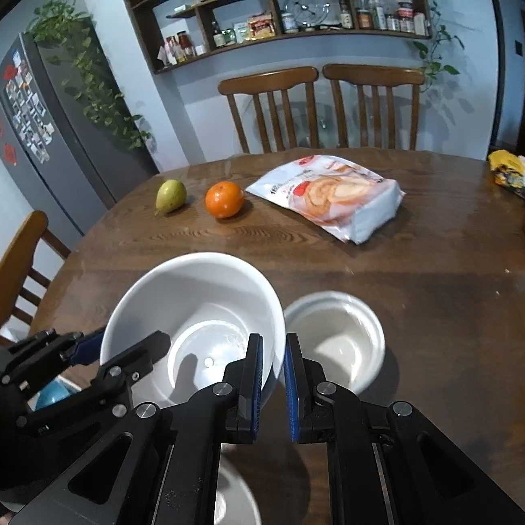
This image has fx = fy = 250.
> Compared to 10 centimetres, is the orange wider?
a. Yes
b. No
b
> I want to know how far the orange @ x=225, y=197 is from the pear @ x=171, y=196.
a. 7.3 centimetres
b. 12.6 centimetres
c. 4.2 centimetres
b
